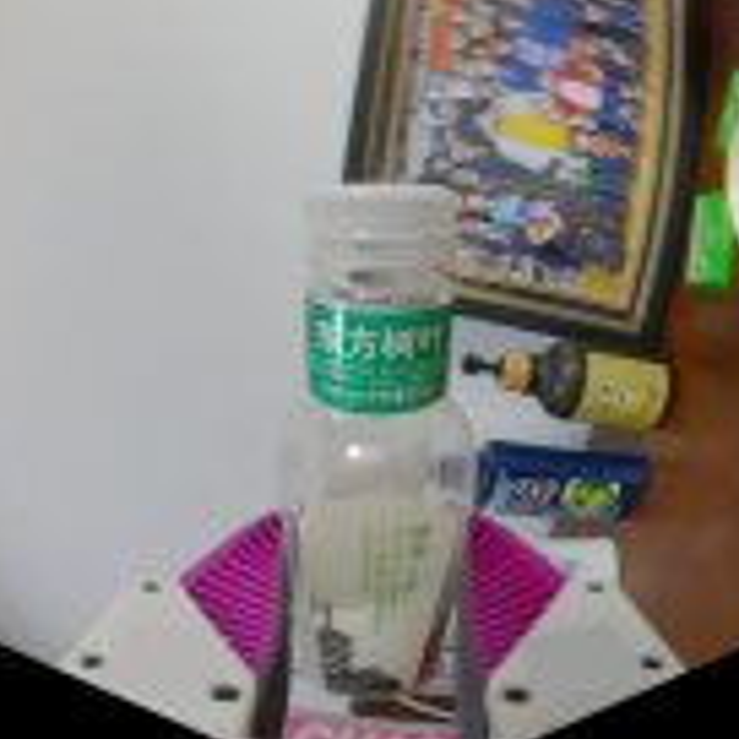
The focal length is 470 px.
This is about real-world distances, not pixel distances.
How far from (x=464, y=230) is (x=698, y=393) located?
0.881 ft

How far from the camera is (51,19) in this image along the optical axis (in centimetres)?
41.6

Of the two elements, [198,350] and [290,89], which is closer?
[290,89]

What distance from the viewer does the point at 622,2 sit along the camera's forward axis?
12.01 inches

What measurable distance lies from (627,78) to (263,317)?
479 mm

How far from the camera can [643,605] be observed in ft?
1.101

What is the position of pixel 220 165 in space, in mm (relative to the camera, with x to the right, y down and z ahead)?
(-174, -231, 491)

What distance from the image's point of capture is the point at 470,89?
39.0cm

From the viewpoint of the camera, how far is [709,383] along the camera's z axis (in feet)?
1.043

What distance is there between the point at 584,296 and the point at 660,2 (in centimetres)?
33.1

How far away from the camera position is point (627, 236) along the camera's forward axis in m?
0.394

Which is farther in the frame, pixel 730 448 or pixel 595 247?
pixel 595 247

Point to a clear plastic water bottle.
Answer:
(377, 404)

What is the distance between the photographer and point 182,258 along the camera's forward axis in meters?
0.536

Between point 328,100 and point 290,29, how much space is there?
10.1cm

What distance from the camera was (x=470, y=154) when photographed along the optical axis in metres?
0.413

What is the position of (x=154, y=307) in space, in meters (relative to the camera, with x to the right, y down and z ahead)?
(-0.276, -0.076, 0.563)

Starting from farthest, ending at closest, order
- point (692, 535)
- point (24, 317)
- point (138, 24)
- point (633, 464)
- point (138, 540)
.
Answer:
point (138, 540) > point (24, 317) > point (138, 24) > point (633, 464) > point (692, 535)
